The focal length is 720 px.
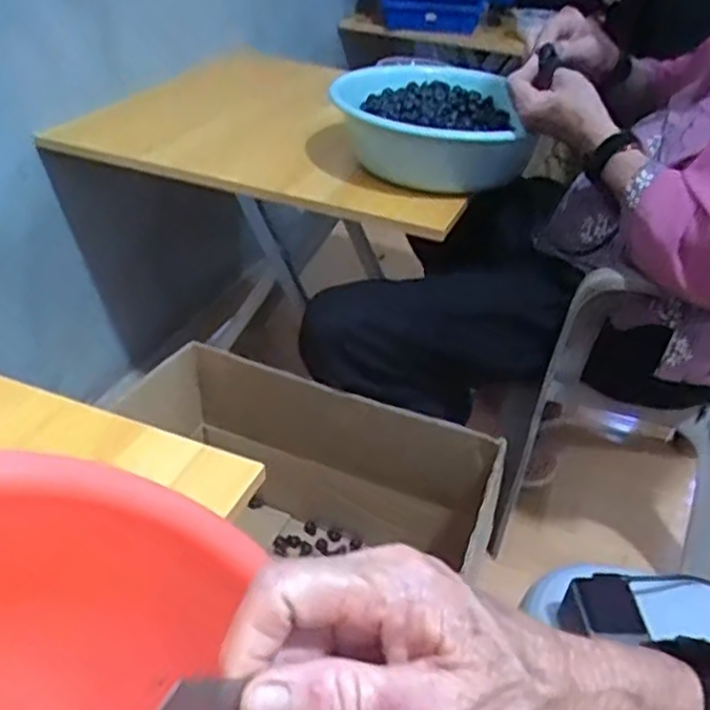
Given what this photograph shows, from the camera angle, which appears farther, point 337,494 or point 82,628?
point 337,494

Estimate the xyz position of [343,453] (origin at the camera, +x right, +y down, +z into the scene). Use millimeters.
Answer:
(-16, 136, 989)

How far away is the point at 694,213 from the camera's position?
68.7cm

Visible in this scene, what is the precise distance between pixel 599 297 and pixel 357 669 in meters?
0.646

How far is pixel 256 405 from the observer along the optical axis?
0.992 m

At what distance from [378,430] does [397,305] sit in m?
0.171

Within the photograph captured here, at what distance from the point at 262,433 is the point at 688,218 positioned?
609 millimetres

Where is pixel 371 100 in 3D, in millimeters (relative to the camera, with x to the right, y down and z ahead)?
(23, -351, 996)

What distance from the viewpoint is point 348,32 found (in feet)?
5.917

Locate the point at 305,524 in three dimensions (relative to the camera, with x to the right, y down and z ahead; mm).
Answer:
(-74, 254, 1080)

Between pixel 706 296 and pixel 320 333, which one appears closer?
pixel 706 296

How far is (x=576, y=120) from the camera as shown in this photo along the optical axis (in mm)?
771

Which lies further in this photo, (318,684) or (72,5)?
(72,5)

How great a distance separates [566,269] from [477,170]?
0.541 ft

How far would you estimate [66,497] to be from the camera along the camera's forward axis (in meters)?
0.274

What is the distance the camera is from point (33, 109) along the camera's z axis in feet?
3.203

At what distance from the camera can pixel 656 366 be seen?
0.836 m

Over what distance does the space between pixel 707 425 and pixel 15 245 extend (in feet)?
3.126

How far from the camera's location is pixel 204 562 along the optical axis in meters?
0.317

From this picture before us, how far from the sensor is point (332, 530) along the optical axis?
1081 mm

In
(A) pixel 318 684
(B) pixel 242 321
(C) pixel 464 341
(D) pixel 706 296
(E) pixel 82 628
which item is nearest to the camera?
(A) pixel 318 684

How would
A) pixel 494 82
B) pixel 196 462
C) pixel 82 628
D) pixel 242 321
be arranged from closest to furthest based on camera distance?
pixel 82 628, pixel 196 462, pixel 494 82, pixel 242 321

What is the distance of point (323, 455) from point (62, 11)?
0.712 meters
